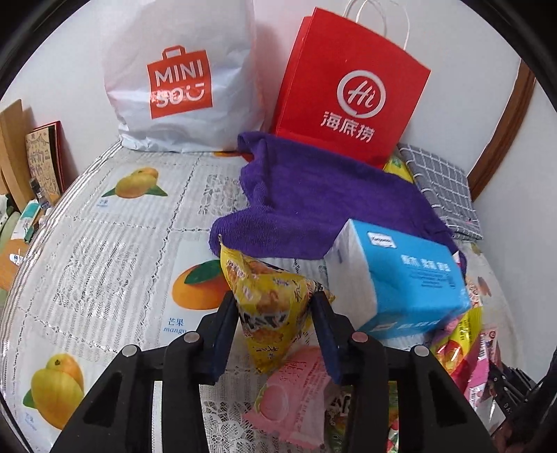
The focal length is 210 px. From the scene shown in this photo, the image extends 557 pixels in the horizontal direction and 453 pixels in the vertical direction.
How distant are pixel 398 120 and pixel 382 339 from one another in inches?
13.63

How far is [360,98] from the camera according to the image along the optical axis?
260 mm

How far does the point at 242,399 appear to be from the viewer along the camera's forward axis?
0.358 ft

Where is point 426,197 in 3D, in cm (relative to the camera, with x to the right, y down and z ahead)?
(30.5, -9.0, 34.4)

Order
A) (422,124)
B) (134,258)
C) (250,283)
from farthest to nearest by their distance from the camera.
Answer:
(422,124)
(134,258)
(250,283)

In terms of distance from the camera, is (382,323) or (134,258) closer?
(382,323)

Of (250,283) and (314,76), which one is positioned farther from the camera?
(314,76)

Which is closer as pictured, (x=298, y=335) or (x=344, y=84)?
(x=298, y=335)

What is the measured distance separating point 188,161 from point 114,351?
0.250 metres

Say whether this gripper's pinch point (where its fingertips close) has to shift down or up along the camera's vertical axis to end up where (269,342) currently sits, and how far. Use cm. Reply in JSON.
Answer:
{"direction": "down", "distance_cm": 2.1}

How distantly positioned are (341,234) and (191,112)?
24.3cm

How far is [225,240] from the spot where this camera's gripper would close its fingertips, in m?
0.068

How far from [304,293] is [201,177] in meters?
0.206

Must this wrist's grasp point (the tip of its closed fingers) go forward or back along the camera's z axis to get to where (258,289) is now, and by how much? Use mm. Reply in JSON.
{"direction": "back", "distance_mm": 31}

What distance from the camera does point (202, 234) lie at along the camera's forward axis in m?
0.190

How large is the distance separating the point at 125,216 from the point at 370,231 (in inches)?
9.18

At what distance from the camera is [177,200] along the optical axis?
0.699 ft

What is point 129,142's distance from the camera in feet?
0.835

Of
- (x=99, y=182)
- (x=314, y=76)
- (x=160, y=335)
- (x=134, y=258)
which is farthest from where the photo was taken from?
(x=314, y=76)

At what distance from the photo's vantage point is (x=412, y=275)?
140 millimetres

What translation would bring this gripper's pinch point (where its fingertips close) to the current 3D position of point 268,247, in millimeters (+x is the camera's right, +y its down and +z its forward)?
(-5, -30, 56)

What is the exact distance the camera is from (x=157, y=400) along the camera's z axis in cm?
9.2

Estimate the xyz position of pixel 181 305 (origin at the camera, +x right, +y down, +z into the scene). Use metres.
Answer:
(-0.068, 0.046, 0.141)

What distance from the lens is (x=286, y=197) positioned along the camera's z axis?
26.0cm

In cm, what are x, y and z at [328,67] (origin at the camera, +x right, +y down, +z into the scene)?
(7.8, -25.2, 22.6)

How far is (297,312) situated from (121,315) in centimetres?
12.6

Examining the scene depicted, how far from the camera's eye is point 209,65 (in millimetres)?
190
